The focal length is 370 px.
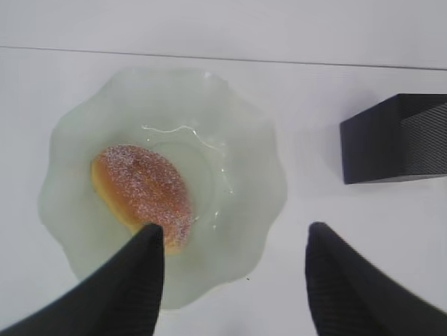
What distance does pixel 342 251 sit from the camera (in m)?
0.098

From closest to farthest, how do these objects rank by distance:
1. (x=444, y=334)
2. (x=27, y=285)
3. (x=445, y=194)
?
(x=444, y=334), (x=27, y=285), (x=445, y=194)

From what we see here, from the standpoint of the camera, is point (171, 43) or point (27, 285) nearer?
point (27, 285)

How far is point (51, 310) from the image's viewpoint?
0.074 m

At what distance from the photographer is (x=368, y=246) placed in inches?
16.18

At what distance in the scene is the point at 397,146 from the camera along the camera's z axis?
1.024 ft

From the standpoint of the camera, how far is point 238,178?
382 mm

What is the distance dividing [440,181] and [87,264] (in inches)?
15.40

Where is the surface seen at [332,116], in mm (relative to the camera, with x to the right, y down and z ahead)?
(125, -59, 422)

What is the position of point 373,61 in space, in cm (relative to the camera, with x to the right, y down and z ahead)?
(18.0, -12.8, 43.8)

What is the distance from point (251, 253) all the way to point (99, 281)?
27.1 centimetres

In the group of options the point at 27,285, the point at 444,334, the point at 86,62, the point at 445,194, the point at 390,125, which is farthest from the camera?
the point at 445,194

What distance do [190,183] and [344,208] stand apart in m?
0.173

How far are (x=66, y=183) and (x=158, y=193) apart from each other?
0.086 metres

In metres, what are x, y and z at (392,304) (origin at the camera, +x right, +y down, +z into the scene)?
(0.034, 0.027, 0.075)

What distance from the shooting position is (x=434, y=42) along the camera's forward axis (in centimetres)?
45.2

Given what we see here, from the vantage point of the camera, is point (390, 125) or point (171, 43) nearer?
point (390, 125)

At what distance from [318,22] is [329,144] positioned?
14.6 cm

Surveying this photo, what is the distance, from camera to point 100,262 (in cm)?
33.4

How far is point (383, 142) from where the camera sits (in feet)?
1.093

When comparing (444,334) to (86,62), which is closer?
(444,334)

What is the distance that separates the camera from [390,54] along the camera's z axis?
1.450 ft

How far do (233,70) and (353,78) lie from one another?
0.142m
